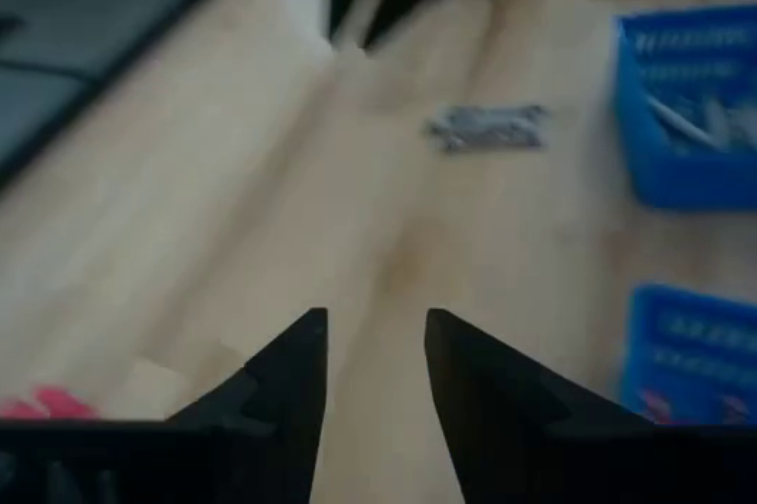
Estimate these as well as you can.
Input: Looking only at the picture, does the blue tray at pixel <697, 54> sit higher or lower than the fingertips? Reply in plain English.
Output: The blue tray at pixel <697, 54> is higher in the picture.
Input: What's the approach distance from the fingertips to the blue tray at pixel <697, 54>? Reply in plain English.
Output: About 0.276 meters along the axis.
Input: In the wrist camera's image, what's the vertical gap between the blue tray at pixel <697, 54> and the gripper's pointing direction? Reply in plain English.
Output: Target offset 0.078 meters up.
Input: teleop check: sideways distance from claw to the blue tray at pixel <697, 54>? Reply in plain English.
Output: Roughly 0.258 meters right.
